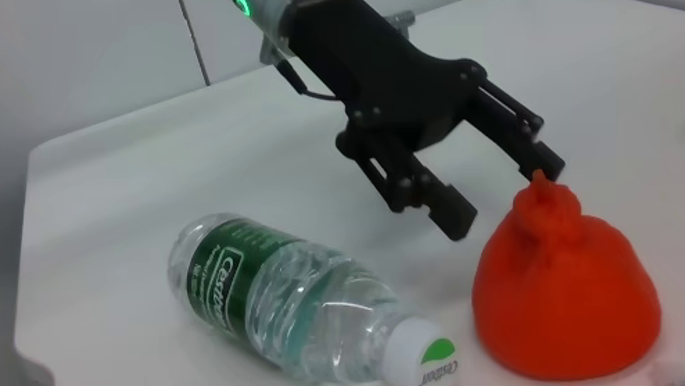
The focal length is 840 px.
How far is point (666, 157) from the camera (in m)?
0.53
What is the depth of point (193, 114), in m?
0.84
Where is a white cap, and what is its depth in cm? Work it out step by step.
Position in the image: (420, 363)
Endpoints: (388, 340), (454, 381)
Span in the image = sqrt((454 - 388)**2 + (381 - 340)**2) = 78 px
True span ~ 3.3 cm
Distance from the camera = focal length * true span / span in the image = 840 * 3.3 / 78 = 35.5 cm
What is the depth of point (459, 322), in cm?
42.4
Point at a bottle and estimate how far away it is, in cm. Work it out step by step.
Position in the image: (284, 293)
Endpoints: (280, 367), (348, 259)
Span in the image = sqrt((348 - 280)**2 + (367 - 259)**2) = 128 px
True span ~ 5.9 cm
Distance from the camera = focal length * true span / span in the image = 840 * 5.9 / 128 = 38.7 cm
